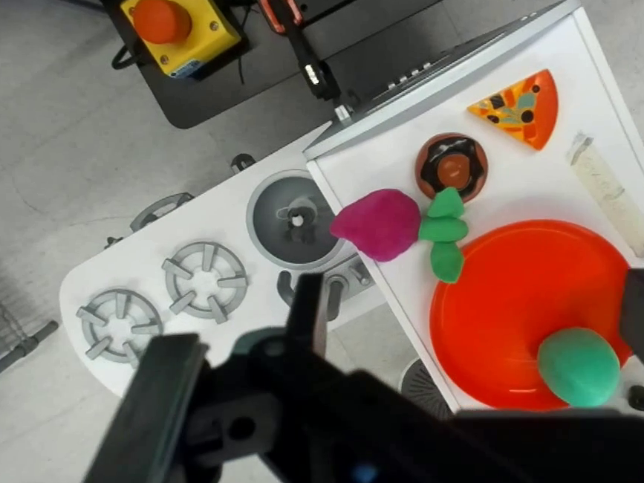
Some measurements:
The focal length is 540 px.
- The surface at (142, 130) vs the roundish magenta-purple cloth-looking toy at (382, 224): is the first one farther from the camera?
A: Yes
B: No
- A
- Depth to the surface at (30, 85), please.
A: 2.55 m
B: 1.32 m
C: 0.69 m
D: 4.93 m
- B
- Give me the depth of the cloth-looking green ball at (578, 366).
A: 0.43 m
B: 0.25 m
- A
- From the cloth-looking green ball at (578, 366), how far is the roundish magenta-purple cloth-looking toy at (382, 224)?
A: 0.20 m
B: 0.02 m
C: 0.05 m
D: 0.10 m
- A
